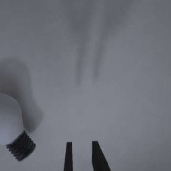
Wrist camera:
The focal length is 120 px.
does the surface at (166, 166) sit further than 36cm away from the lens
Nope
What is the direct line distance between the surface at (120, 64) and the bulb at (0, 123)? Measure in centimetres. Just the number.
17.1
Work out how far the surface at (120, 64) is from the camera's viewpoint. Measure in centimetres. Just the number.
18.7
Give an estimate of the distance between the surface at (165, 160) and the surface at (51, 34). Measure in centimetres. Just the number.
29.3
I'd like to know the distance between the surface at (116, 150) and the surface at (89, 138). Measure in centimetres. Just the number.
5.5
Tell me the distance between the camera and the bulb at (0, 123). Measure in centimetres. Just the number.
10.2
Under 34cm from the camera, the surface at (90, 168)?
Yep
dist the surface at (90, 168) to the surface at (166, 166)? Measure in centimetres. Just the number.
15.1
